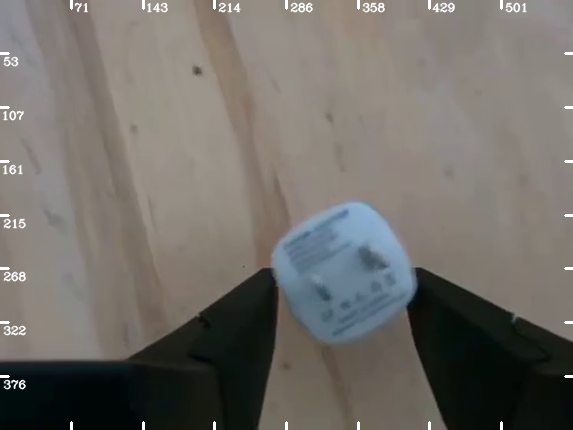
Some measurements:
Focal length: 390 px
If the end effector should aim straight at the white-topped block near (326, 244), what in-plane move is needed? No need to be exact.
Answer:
Left 5 mm; up 17 mm
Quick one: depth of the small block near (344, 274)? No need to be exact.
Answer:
91 mm
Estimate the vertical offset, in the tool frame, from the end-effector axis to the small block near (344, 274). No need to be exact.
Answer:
Up 11 mm
